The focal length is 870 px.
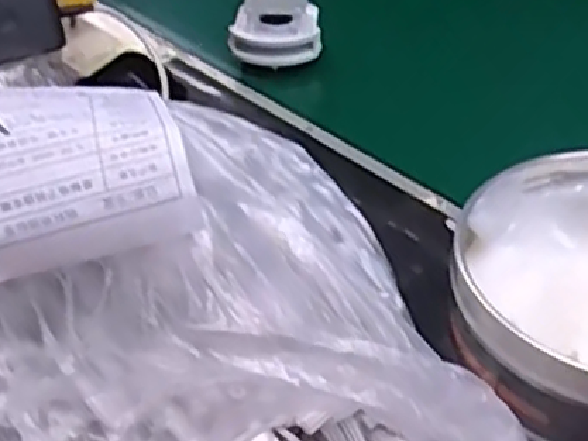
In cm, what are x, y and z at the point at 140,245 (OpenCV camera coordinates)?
(-4.7, 0.8, 27.0)

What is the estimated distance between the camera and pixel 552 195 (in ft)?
1.174

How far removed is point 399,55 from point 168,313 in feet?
2.761

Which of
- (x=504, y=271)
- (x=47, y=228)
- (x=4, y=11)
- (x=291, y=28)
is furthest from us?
(x=291, y=28)

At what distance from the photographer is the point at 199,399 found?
0.944ft

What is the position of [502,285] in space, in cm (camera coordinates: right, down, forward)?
(8.1, 2.5, 33.6)

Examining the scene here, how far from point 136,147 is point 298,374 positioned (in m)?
0.087

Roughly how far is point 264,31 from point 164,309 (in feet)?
1.266

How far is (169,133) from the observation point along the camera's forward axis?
279 mm

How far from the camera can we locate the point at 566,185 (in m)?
0.357

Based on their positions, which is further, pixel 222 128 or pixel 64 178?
pixel 222 128

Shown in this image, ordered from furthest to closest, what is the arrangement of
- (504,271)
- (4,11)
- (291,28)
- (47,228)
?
(291,28), (4,11), (504,271), (47,228)

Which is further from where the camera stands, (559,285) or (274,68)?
(274,68)

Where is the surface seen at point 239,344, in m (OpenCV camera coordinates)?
(-0.016, 0.037, 0.260)

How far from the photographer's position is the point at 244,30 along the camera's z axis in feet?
2.012

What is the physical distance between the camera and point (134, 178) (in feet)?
0.879

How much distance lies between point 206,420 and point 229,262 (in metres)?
0.056

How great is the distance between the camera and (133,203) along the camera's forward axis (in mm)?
267

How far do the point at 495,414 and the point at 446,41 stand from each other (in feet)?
2.690

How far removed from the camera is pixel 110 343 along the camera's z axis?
271mm

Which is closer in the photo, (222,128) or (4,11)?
(222,128)

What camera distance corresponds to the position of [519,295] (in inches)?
13.20

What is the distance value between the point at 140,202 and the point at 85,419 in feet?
0.236
